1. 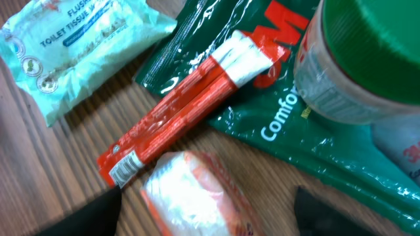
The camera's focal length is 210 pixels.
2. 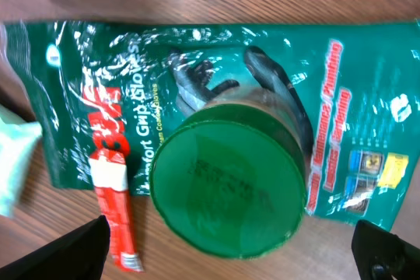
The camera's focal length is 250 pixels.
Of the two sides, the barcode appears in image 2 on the left.
